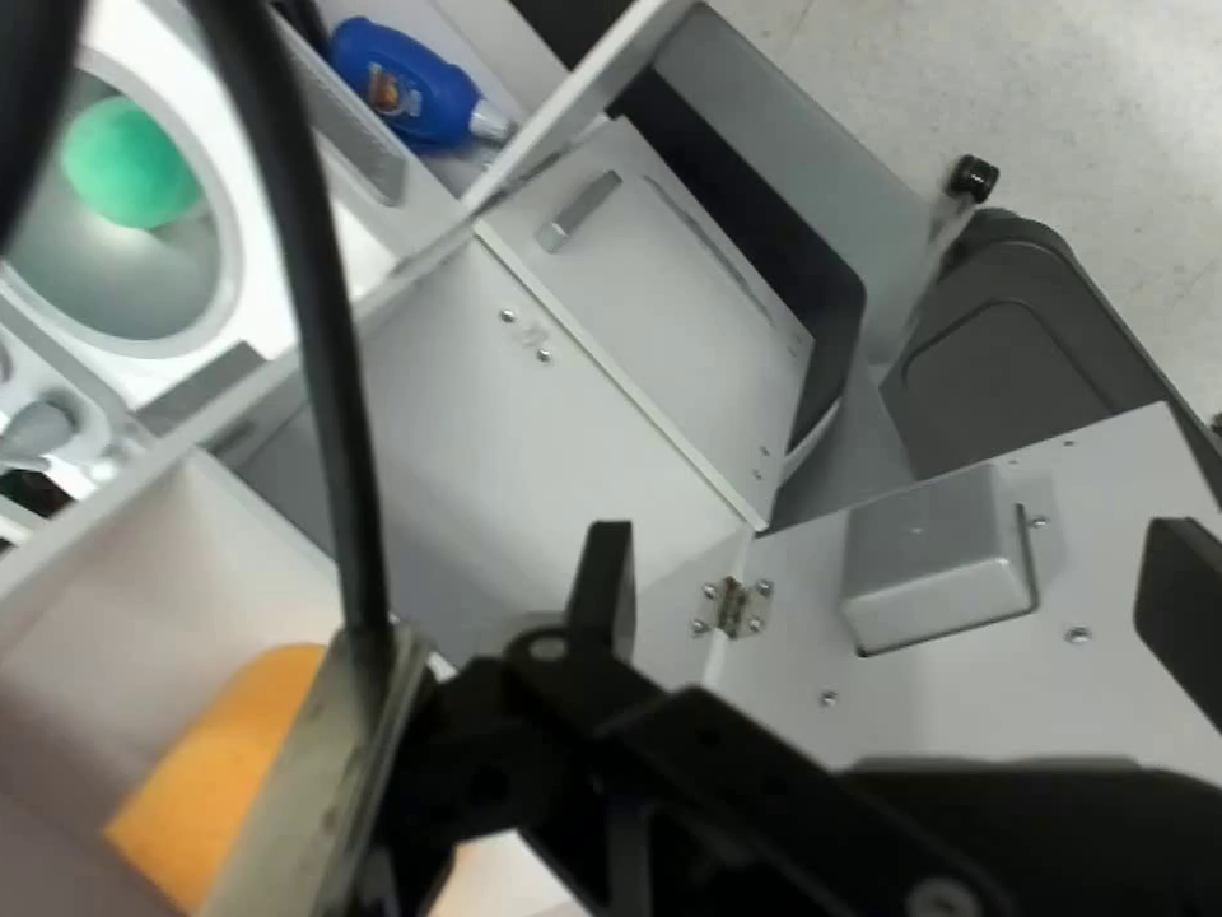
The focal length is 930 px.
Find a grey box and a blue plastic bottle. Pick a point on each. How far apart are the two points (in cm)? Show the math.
Grey box: pixel (937, 558), depth ≈ 41.6 cm
Blue plastic bottle: pixel (416, 91), depth ≈ 61.6 cm
Offset across the image ≈ 41.3 cm
Depth offset = 61.6 - 41.6 = 20.0 cm
Distance = √(offset across the image² + depth offset²) = √(41.3² + 20.0²) = 45.9 cm
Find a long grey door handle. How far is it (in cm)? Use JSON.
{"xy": [558, 231], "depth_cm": 54.0}
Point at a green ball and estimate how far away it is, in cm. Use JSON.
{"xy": [129, 173], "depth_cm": 46.1}
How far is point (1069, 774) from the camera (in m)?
0.095
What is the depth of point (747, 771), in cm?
8.7
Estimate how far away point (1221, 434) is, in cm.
134.6
